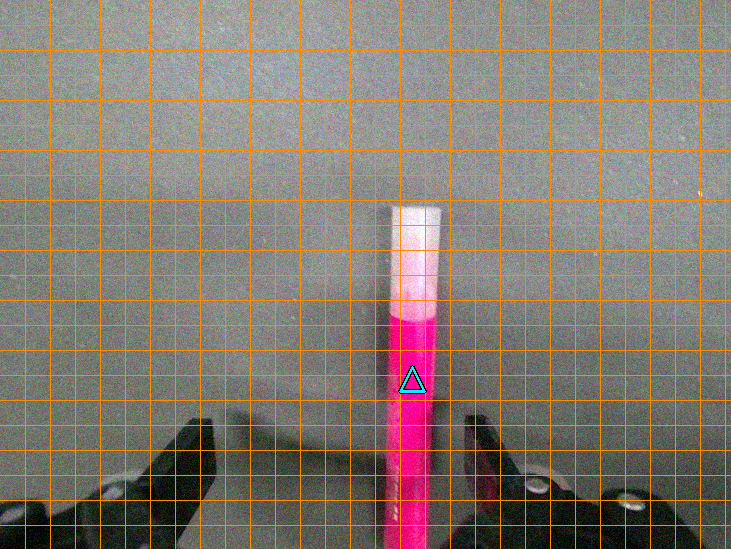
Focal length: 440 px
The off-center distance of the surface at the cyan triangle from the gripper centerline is 1.0 inches to the right.
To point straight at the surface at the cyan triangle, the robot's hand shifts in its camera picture up.
